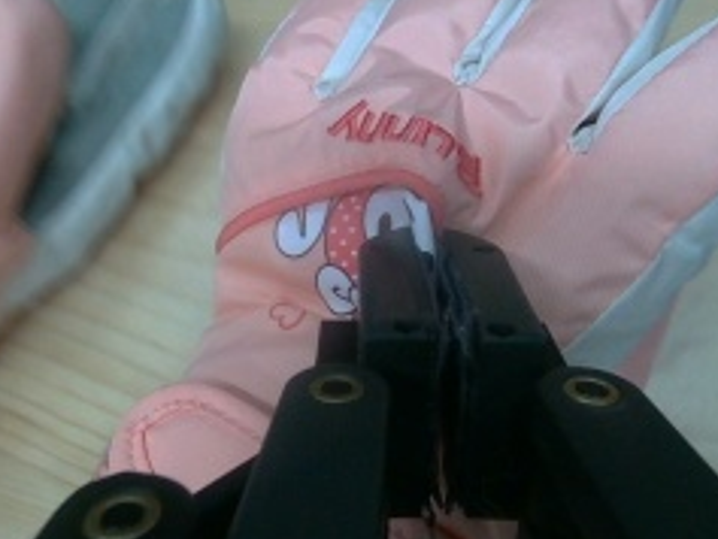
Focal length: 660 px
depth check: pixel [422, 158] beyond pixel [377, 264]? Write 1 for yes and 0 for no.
1
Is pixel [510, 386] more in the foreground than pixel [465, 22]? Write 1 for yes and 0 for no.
1
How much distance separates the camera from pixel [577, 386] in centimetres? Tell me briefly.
Estimated at 7.4 centimeters.
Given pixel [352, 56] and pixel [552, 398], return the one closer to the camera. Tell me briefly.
Pixel [552, 398] is closer to the camera.
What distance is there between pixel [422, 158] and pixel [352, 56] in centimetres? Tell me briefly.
About 4.2 centimeters, straight-line.
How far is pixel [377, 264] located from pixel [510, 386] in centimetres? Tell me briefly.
Around 3.1 centimeters.
